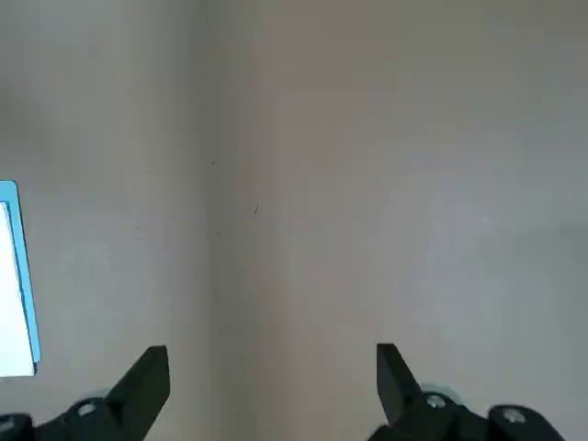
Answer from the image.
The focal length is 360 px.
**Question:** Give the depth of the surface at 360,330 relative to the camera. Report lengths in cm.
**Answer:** 59.4 centimetres.

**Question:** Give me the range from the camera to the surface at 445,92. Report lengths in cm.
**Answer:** 54.9 centimetres.

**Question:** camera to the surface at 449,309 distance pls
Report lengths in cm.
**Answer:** 58.7 centimetres.

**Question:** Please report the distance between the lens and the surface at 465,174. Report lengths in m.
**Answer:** 0.563 metres.

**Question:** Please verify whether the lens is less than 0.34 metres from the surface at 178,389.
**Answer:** No.

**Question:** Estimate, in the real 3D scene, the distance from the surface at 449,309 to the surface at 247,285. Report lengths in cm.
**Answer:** 33.7 centimetres.

